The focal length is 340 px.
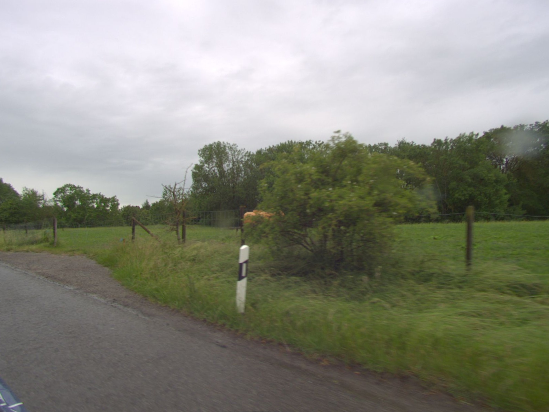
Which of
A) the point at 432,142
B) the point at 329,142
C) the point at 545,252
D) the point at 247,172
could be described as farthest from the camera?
the point at 247,172

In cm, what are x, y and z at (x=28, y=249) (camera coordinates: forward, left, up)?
(1341, 995, -171)

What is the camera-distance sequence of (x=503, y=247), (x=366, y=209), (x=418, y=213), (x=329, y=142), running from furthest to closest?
(x=503, y=247)
(x=329, y=142)
(x=418, y=213)
(x=366, y=209)

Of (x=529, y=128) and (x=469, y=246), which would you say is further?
(x=529, y=128)

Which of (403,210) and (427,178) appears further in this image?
(427,178)

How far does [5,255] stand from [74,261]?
3.90 meters

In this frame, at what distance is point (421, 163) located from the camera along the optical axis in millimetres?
5703

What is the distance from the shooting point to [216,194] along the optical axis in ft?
232

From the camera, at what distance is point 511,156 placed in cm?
7130

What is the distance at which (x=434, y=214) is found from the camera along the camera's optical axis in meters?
5.47

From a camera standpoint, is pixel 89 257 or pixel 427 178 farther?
pixel 89 257

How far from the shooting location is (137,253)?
30.2ft

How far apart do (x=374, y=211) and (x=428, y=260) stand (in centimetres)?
148

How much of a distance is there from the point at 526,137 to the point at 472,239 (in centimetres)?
9035

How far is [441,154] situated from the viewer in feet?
210

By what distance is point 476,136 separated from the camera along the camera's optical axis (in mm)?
66173

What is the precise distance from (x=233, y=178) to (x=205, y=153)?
322 inches

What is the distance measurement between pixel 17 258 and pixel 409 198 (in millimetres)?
12908

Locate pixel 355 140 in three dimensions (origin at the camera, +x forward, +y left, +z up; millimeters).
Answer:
(5845, -1364, 1073)

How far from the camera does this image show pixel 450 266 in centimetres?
529

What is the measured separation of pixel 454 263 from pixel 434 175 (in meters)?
1.34

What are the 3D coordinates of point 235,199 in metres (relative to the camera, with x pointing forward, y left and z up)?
(71.41, 8.30, 1.31)

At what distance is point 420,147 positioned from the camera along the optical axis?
211 ft
